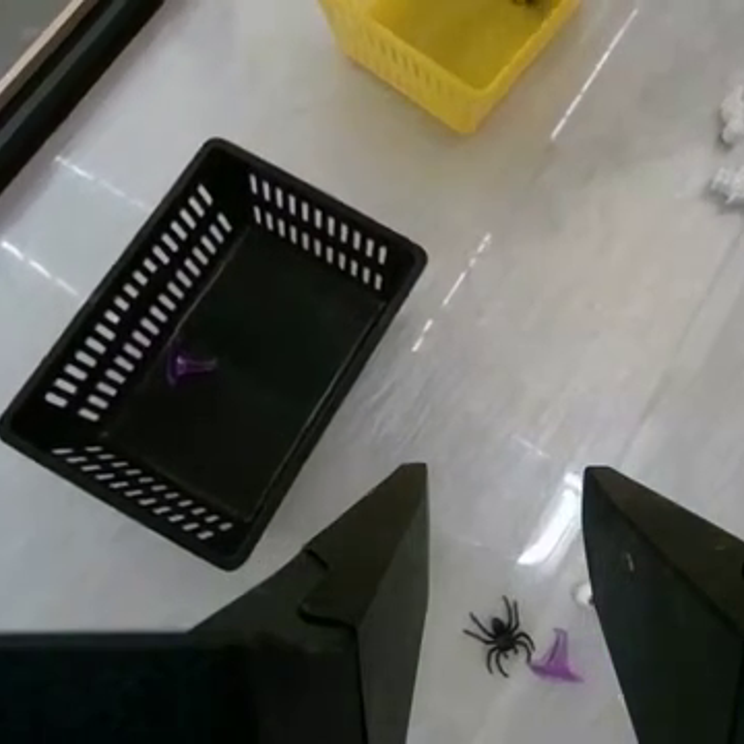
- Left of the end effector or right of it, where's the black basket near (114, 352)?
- Confirmed: left.
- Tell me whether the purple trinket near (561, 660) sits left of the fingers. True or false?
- false
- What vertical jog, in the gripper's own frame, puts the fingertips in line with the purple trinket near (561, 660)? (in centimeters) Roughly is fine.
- It's 17 centimeters down in the gripper's frame.
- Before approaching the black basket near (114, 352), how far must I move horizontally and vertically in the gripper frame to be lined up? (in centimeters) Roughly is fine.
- Go 16 centimeters left and 3 centimeters down.
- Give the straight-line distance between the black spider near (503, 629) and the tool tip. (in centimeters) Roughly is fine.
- Approximately 22 centimeters.
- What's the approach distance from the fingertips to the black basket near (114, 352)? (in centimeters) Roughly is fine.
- The black basket near (114, 352) is 18 centimeters ahead.
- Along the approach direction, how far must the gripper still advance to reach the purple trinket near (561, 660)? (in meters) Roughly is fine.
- It's 0.15 meters.
